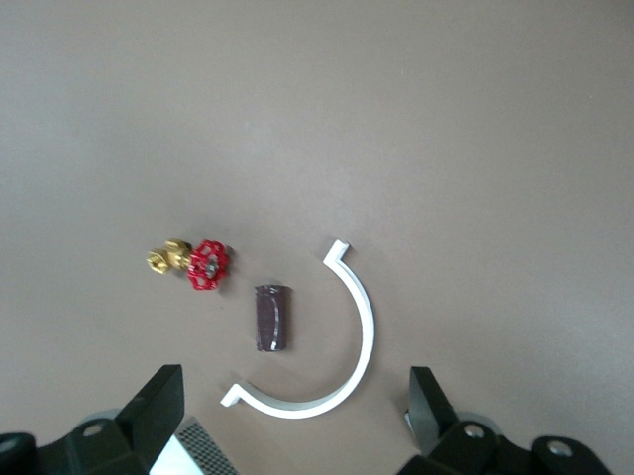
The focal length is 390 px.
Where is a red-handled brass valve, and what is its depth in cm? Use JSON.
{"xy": [194, 264], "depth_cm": 36.4}
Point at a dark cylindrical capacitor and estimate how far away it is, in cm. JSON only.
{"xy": [270, 318], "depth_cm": 36.7}
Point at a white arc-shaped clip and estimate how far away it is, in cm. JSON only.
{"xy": [368, 339], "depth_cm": 34.6}
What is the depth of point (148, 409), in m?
0.120
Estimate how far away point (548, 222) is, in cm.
33.3
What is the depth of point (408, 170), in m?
0.364
